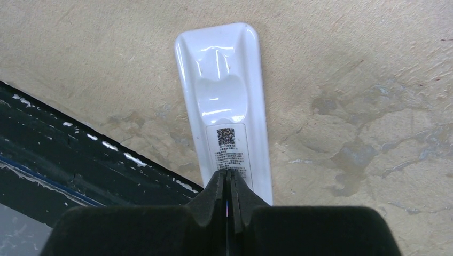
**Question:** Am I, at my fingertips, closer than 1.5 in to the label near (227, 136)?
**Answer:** yes

